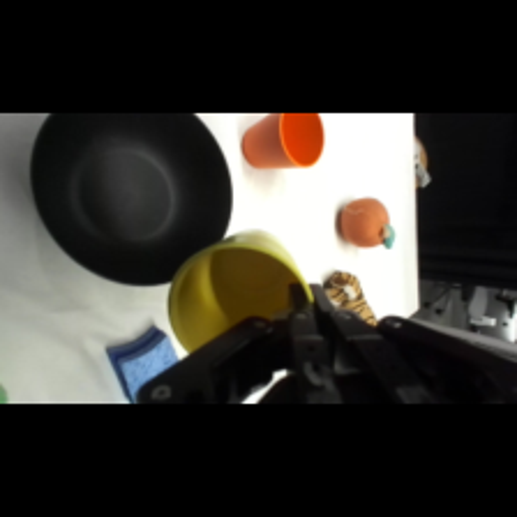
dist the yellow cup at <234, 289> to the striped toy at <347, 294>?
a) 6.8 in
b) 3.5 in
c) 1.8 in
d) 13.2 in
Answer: d
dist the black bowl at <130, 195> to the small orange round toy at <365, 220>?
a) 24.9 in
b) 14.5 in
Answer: b
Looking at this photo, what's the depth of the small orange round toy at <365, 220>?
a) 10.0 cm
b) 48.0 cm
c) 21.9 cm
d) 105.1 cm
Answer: b
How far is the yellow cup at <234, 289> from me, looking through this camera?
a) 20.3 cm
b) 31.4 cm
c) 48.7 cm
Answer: a
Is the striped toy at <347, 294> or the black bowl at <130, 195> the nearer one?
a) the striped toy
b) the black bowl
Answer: b
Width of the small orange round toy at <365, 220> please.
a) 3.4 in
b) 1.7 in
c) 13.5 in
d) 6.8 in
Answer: a
